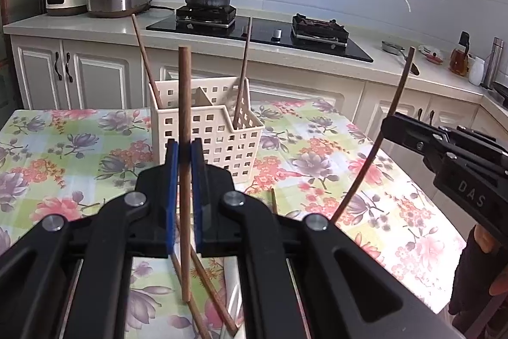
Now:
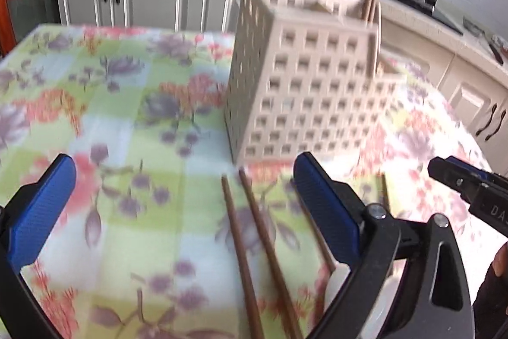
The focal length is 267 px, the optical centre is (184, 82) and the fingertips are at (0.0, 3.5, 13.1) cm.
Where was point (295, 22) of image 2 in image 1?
[170, 112]
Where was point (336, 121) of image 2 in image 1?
[219, 161]
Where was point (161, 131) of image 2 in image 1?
[114, 180]
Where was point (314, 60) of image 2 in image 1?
[188, 129]
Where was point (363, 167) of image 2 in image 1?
[256, 187]
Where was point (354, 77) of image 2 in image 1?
[220, 133]
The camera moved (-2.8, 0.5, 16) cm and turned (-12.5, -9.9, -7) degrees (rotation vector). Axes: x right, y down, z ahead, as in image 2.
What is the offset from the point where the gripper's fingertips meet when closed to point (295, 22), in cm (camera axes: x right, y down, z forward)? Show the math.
Match in image 1: (170, 112)
Lens distortion: too large to triangulate
Depth by eye ≈ 14.5 cm
Right of the camera ≈ 6.5 cm
Down from the camera ≈ -3.5 cm
Offset = (right, down, depth) - fingertips = (6.5, -3.5, 14.5) - (0.0, 3.5, 13.1) = (6.5, -7.0, 1.4) cm
Between the fingers? no
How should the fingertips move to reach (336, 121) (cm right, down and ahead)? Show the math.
Match in image 1: (219, 161)
Lens distortion: too large to triangulate
Depth by eye ≈ 20.1 cm
Right of the camera ≈ 13.1 cm
Down from the camera ≈ 3.4 cm
Offset = (right, down, depth) - fingertips = (13.1, 3.4, 20.1) - (0.0, 3.5, 13.1) = (13.1, -0.1, 7.0) cm
Between the fingers? no
